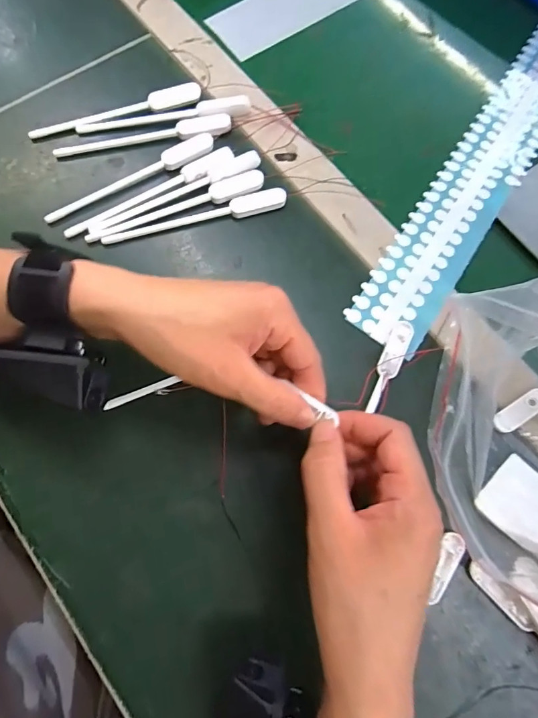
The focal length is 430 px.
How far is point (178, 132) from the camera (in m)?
0.356
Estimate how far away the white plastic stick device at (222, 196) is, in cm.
34.0
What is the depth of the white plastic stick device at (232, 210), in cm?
34.0
